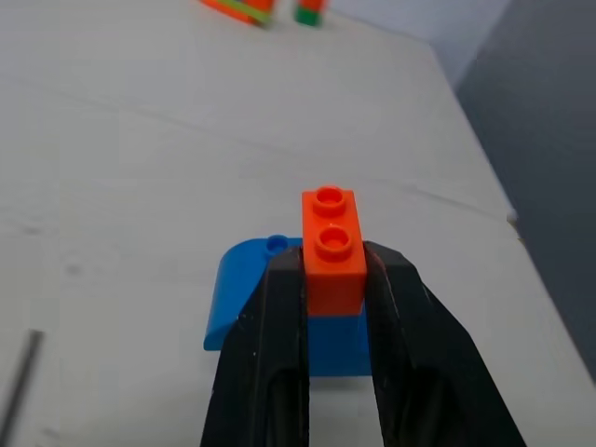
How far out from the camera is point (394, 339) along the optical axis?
68mm

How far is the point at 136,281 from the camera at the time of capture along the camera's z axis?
0.173 metres

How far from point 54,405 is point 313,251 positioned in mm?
116

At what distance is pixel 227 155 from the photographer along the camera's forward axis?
261 millimetres

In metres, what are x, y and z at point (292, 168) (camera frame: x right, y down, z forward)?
(-0.001, -0.042, 0.274)

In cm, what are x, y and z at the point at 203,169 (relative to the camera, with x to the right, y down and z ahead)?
(-6.1, -3.7, 24.3)

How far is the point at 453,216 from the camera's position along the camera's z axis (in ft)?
0.963

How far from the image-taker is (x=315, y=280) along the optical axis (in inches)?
3.43

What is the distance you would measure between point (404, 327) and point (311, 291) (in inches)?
1.17

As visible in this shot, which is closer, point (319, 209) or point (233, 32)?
point (319, 209)

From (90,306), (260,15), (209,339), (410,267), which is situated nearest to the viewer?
(410,267)

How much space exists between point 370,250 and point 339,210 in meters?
0.015

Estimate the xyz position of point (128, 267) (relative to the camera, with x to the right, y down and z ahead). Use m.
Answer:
(-0.080, 0.021, 0.177)

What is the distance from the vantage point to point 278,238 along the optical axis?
132mm

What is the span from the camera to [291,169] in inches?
10.74

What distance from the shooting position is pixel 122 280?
17.1 centimetres

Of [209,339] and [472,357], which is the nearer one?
[472,357]

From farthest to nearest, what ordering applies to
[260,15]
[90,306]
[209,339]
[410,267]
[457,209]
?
[260,15] > [457,209] > [90,306] > [209,339] > [410,267]

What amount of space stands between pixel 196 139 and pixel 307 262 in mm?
202

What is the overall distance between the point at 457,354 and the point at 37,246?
0.185 meters

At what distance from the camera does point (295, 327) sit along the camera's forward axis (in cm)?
6.5

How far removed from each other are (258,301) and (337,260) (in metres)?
0.024

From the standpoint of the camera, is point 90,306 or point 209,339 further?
point 90,306
